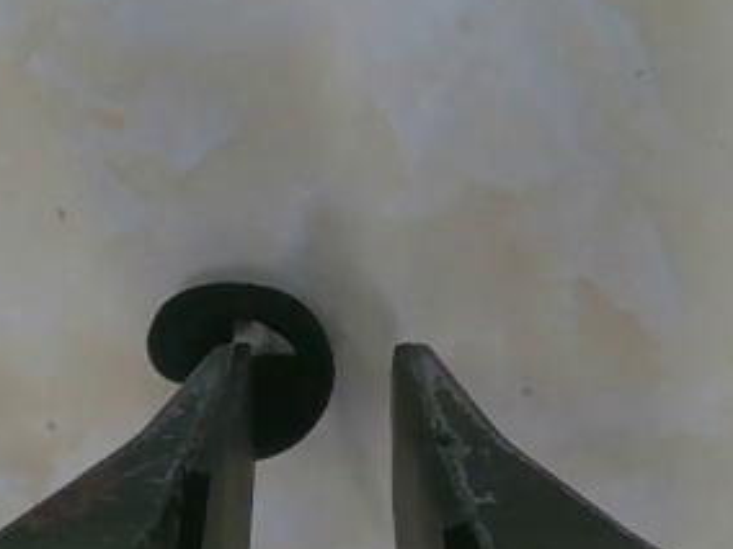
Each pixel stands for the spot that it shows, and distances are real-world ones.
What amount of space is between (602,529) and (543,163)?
61mm

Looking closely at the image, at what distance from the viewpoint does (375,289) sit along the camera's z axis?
0.16 meters

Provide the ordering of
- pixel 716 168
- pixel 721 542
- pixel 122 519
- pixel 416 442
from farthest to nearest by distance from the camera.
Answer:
pixel 721 542
pixel 716 168
pixel 416 442
pixel 122 519

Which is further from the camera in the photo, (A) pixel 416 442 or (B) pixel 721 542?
(B) pixel 721 542

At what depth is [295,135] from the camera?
0.14 m

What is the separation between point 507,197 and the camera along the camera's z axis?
0.14 meters

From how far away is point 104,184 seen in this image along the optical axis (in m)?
0.15

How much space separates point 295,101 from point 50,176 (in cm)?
3.8

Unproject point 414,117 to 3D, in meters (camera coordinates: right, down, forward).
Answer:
(0.006, -0.020, 0.139)

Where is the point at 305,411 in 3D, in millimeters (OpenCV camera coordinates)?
(-9, 20, 165)

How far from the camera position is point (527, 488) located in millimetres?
96

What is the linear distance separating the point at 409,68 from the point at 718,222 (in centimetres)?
4.4

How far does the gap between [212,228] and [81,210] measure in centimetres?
1.9

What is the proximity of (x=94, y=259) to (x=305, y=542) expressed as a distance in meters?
0.06

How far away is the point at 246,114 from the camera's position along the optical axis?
0.466 feet

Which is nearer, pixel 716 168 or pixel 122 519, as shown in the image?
pixel 122 519

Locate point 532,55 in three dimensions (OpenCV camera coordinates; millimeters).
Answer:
(20, -26, 131)

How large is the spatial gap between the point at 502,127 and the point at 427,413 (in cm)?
4.1

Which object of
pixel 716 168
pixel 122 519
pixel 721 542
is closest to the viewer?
pixel 122 519

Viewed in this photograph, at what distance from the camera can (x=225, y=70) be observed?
0.14 m

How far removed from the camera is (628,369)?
0.516 ft

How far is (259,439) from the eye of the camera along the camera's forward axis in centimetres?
16.8

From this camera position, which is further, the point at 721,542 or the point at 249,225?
the point at 721,542
